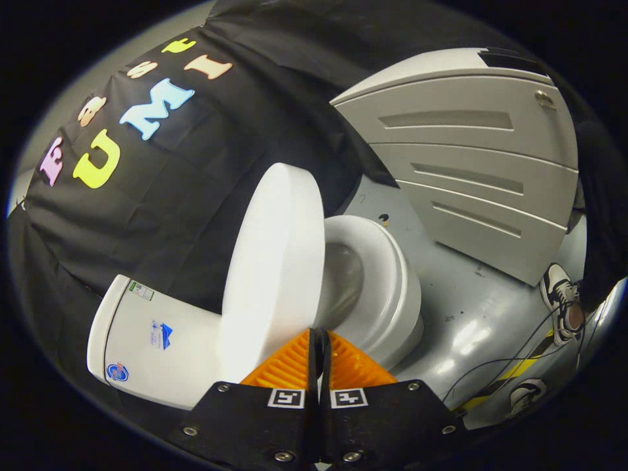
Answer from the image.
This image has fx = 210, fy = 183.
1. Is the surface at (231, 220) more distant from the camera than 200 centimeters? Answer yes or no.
No.
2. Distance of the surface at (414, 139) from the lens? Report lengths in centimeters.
30.9 centimeters.
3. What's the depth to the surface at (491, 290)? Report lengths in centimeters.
48.7 centimeters.
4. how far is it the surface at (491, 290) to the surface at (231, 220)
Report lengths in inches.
48.8 inches.
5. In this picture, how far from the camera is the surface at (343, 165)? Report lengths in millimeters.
1304 millimeters.
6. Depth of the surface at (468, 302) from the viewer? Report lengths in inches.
20.9 inches.
